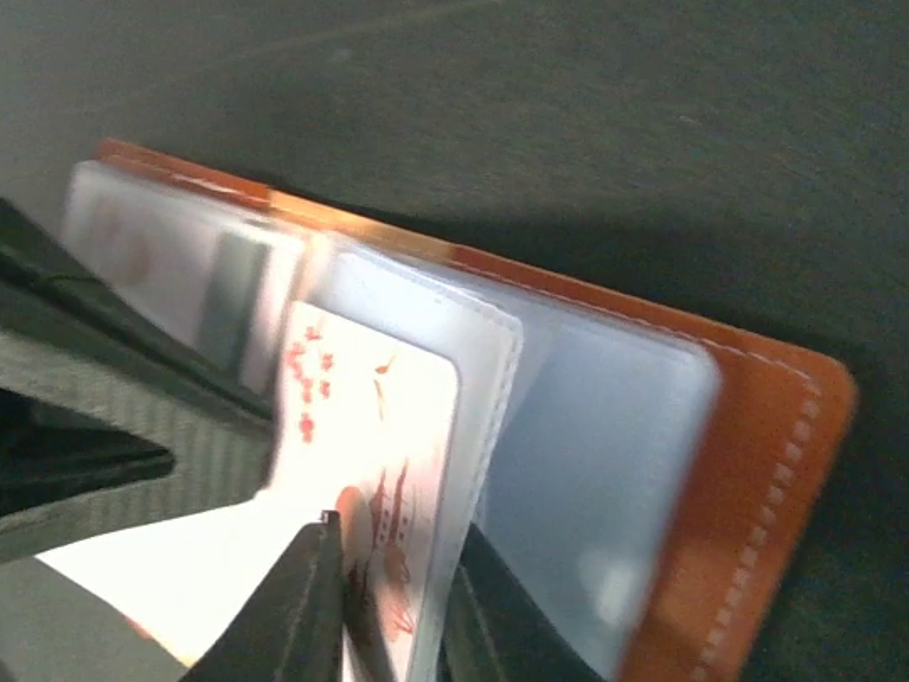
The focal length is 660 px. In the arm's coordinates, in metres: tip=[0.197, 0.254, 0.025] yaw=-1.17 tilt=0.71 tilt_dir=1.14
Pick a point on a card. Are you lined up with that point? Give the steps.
Card: pixel (367, 401)
Spot straight below the gripper: (389, 556)
Gap right in the picture: about -0.008 m
Gap up in the picture: about 0.021 m
Picture right, in the arm's axes = (cos(yaw), sin(yaw)) = (cos(-1.17), sin(-1.17)) = (0.390, -0.921)
Picture up, in the arm's axes = (-sin(yaw), cos(yaw)) = (0.921, 0.390)
Move = gap right * picture right + gap up * picture up = -0.008 * (0.390, -0.921) + 0.021 * (0.921, 0.390) = (0.016, 0.016) m
Target = tip + move = (0.197, 0.254) + (0.016, 0.016) = (0.213, 0.270) m
Length of the move = sqrt(0.016^2 + 0.016^2) = 0.023 m
Lined up (within 0.02 m)? 0.023 >= 0.02, so no
